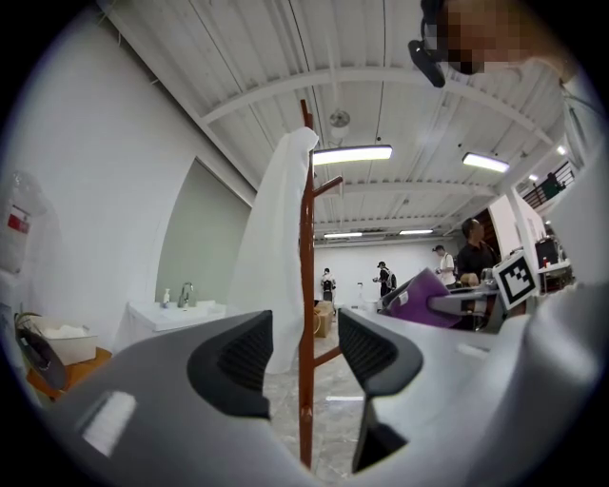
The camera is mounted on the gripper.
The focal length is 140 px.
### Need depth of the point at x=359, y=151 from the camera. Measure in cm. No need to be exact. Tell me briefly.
Its depth is about 143 centimetres.

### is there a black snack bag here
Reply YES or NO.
NO

